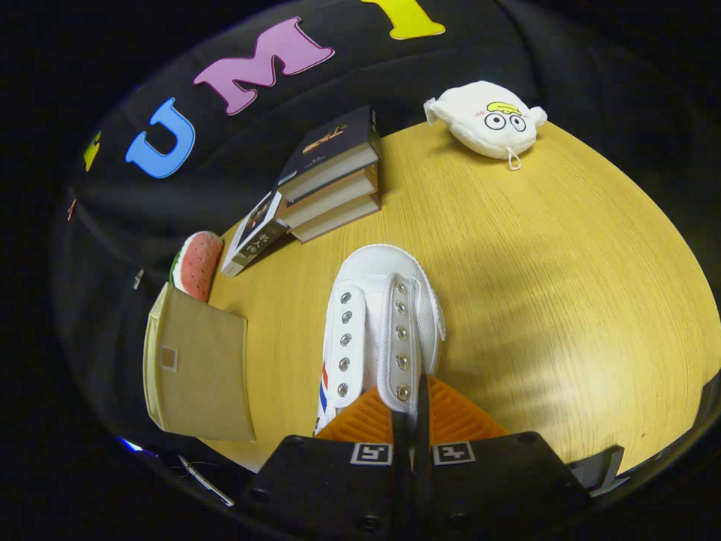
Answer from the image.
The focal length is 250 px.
### Need depth of the point at (227, 214) from the camera.
Maybe 827 mm.

### Need depth of the point at (459, 406) from the camera.
Maybe 93 mm.

### Need depth of the point at (411, 148) from the camera.
Maybe 436 mm.

### Need depth of the point at (487, 263) from the camera.
Maybe 227 mm.

### Need depth of the point at (451, 295) from the camera.
Maybe 234 mm.

### Need depth of the point at (379, 329) from the camera.
Maybe 137 mm.

